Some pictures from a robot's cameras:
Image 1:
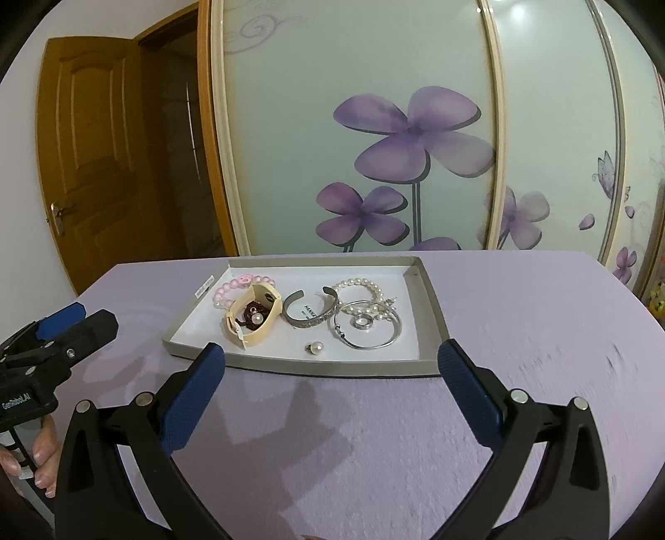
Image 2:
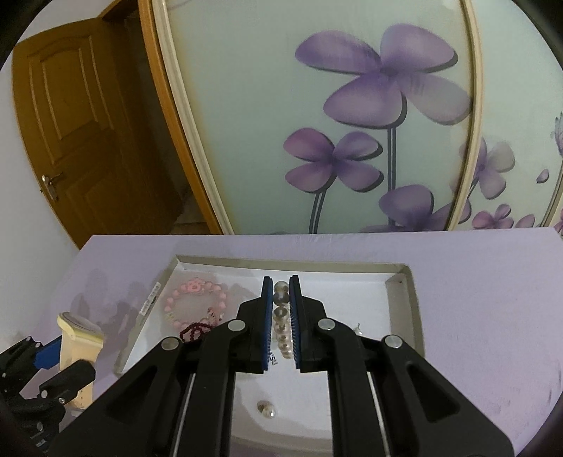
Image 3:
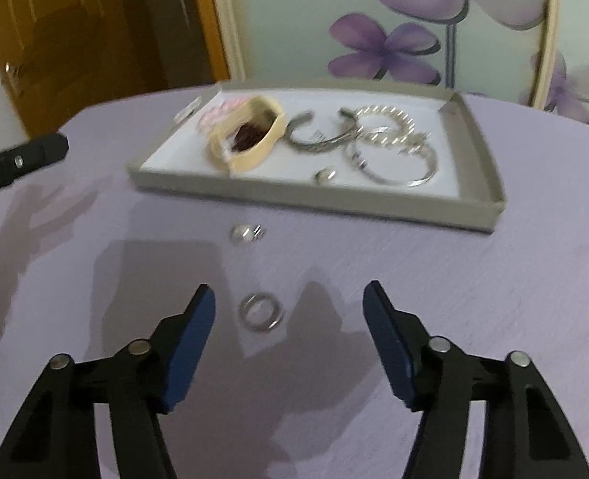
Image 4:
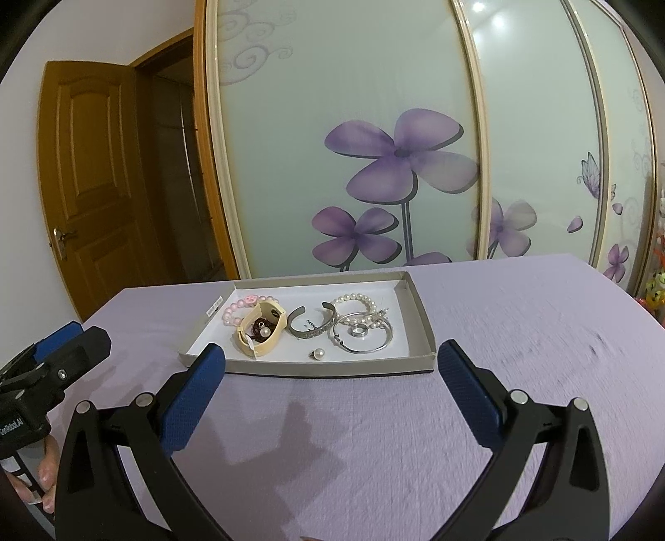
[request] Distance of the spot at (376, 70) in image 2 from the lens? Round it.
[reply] Judging by eye, the spot at (376, 70) in image 2 is 37 cm from the camera.
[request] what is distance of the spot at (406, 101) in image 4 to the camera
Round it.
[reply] The z-distance from the camera to the spot at (406, 101) in image 4 is 60 cm.
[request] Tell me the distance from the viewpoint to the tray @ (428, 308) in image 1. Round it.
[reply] The range from the camera to the tray @ (428, 308) in image 1 is 28 cm.
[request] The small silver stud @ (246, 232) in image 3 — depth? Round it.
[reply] The small silver stud @ (246, 232) in image 3 has a depth from the camera of 19 cm.
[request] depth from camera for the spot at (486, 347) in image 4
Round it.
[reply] From where the picture was taken, the spot at (486, 347) in image 4 is about 25 cm away.
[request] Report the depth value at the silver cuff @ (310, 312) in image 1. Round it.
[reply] In camera coordinates, the silver cuff @ (310, 312) in image 1 has a depth of 30 cm.
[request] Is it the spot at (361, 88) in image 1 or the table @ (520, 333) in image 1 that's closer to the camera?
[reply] Checking the spot at (361, 88) in image 1 against the table @ (520, 333) in image 1, the one with less depth is the table @ (520, 333) in image 1.
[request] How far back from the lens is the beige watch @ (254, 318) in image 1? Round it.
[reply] From where the picture was taken, the beige watch @ (254, 318) in image 1 is about 28 cm away.
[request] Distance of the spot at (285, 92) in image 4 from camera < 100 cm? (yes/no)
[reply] Yes.
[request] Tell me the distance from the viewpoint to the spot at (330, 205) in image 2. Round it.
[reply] The camera depth at the spot at (330, 205) in image 2 is 65 cm.
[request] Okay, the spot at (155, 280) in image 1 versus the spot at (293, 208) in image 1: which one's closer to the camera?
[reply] In the depth comparison of the spot at (155, 280) in image 1 and the spot at (293, 208) in image 1, the closer one is the spot at (155, 280) in image 1.
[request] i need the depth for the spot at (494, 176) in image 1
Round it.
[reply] The camera is separated from the spot at (494, 176) in image 1 by 63 cm.
